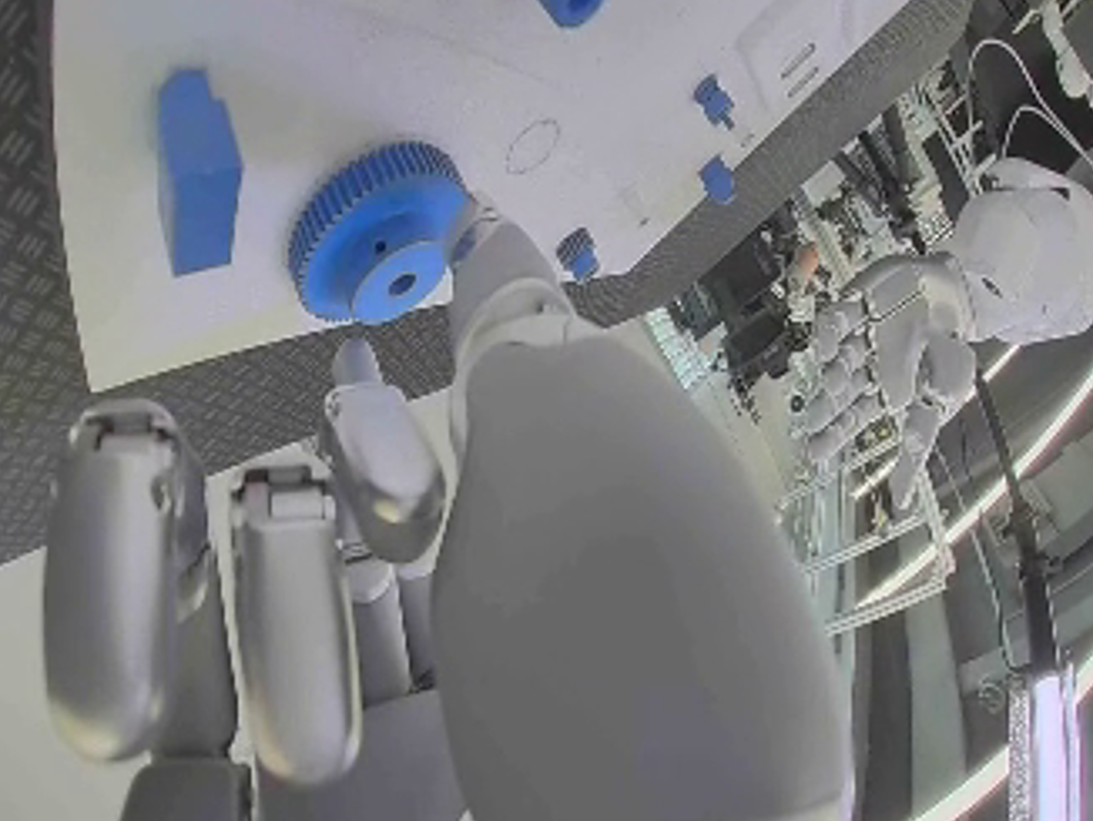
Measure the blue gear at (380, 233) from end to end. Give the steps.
Real size ~ 5.5 cm
Opposite edges: (307, 307), (452, 162)
Apparent size = sqrt((452 - 307)**2 + (307 - 162)**2) = 205 px
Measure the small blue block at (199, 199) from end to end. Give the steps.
Real size ~ 3.0 cm
Opposite edges: (199, 72), (199, 269)
Apparent size = 269 - 72 = 197 px
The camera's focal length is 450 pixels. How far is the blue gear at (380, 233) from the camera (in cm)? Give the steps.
Depth = focal length * real size / apparent size = 450 * 5.5 / 205 = 12.1 cm
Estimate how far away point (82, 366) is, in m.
0.109
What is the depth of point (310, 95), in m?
0.089
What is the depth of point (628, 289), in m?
0.500
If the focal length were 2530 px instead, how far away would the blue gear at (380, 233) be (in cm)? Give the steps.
Depth = focal length * real size / apparent size = 2530 * 5.5 / 205 = 67.9 cm
